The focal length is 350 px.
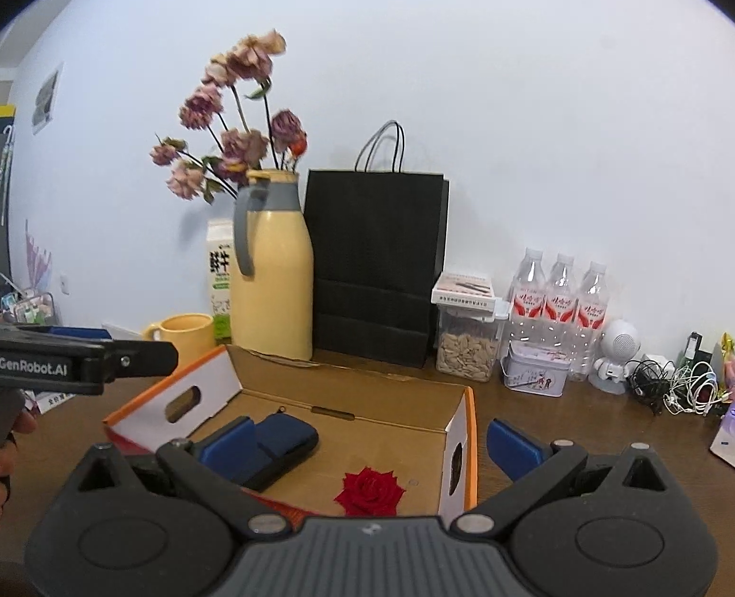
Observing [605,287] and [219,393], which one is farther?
[605,287]

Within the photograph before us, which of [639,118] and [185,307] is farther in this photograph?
[185,307]

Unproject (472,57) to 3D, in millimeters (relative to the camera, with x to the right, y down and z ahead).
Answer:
(201, -482, 558)

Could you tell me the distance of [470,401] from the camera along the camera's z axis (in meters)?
0.356

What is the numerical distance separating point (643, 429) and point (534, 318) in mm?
279

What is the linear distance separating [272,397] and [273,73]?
718 mm

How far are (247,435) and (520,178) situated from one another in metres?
0.638

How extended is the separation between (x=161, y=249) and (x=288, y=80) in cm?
59.6

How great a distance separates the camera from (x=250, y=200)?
0.488 metres

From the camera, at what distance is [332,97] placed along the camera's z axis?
0.668 metres

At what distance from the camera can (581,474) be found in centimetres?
7.1

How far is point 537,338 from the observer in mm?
586

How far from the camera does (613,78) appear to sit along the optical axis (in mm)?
468

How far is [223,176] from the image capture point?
55.9cm

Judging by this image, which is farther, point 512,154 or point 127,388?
point 512,154

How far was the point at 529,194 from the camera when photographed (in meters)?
0.591

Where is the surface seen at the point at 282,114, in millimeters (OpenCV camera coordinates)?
(-141, -309, 521)
